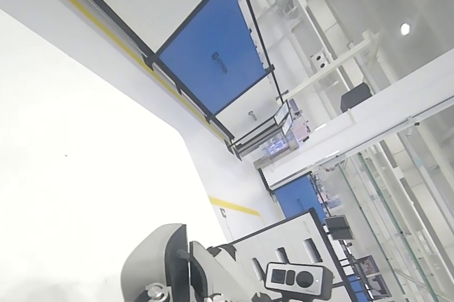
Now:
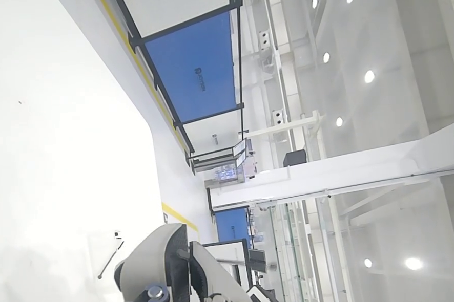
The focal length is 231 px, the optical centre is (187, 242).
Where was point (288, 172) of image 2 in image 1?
[350, 117]
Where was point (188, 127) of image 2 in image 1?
[221, 116]
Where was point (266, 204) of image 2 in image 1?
[332, 162]
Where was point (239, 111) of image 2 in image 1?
[270, 75]
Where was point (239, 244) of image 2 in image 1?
[307, 216]
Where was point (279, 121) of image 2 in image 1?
[322, 64]
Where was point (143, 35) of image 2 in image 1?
[155, 50]
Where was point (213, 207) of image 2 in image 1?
[271, 186]
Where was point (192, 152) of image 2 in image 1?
[232, 138]
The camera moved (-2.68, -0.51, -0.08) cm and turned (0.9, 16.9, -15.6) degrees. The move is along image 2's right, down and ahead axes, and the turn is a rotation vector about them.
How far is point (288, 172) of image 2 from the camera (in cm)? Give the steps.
Same point in image 1: (350, 117)
Lens distortion: small
Corrected for the turn = (350, 117) rotated by (-0.9, -16.9, 15.6) degrees = (285, 173)
Shift in x = 285 - 288 = -3 px, too small to triangulate
Estimated depth ~ 330.3 cm
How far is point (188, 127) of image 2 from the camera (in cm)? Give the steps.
Same point in image 1: (221, 116)
Lens distortion: small
Corrected for the turn = (221, 116) rotated by (-0.9, -16.9, 15.6) degrees = (185, 127)
Shift in x = 185 - 188 = -3 px, too small to triangulate
Estimated depth ~ 320.3 cm
